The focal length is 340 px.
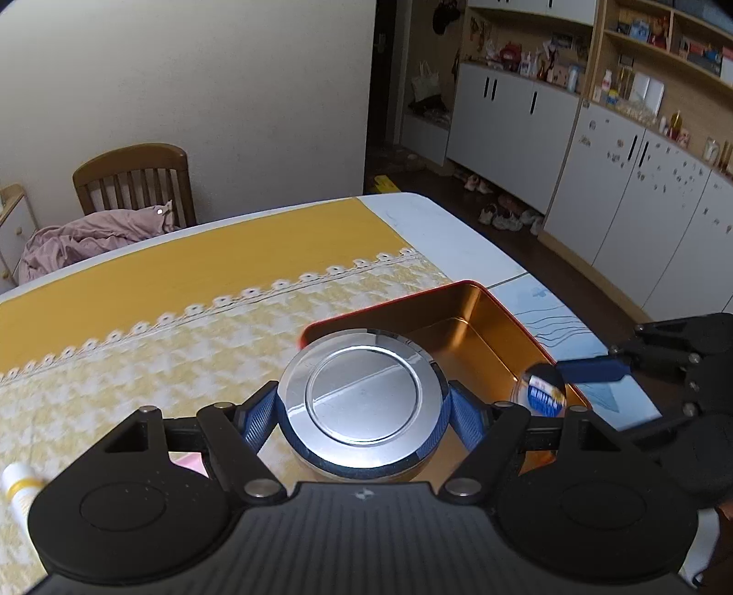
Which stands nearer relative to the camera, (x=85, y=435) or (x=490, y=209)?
(x=85, y=435)

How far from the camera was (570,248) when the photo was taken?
1787 mm

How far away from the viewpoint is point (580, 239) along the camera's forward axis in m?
1.700

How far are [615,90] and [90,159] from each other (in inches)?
96.76

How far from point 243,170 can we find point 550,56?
213.8cm

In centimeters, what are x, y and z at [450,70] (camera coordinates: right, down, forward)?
(73.9, -199.2, 234.9)

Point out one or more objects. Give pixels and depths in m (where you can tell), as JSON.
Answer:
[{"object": "shiny silver lid", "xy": [363, 394], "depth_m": 0.133}, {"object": "white tube", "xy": [18, 485]}]

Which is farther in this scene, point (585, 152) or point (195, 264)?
point (585, 152)

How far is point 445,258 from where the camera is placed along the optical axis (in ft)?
1.516

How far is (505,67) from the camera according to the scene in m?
1.896

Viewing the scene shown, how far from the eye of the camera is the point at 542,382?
0.192 metres

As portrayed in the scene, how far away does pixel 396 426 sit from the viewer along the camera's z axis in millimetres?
123

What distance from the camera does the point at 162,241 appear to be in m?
0.449

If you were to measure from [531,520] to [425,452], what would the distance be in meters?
0.072

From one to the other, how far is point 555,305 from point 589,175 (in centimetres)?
164.5

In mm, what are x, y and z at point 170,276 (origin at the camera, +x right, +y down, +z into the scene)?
(-250, -38, 395)

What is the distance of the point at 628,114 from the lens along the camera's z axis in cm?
117.7

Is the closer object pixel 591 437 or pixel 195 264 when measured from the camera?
pixel 591 437
